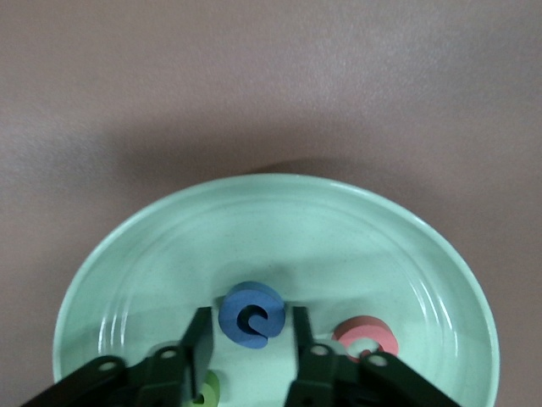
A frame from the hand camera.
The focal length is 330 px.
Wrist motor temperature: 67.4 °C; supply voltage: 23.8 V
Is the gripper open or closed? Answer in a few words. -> It is open.
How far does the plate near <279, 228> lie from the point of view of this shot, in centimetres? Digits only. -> 15.0
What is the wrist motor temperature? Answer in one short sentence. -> The wrist motor temperature is 67.4 °C.
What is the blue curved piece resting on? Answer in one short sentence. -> The blue curved piece is resting on the pale green plate.
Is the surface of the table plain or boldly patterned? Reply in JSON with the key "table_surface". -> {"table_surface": "plain"}
